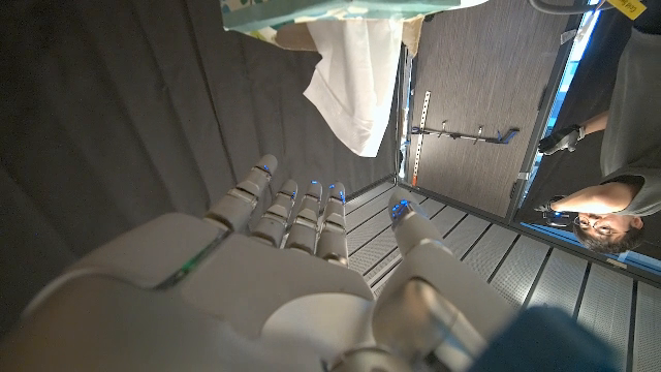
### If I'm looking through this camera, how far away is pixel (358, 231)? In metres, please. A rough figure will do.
2.2 m

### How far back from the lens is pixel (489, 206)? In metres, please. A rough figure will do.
2.1 m

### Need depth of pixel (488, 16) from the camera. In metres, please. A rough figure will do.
1.6 m

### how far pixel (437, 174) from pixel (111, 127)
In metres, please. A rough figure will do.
2.5 m

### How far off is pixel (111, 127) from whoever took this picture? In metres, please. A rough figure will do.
0.5 m

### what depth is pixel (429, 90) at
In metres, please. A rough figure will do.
2.2 m

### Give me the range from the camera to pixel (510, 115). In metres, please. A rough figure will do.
1.8 m

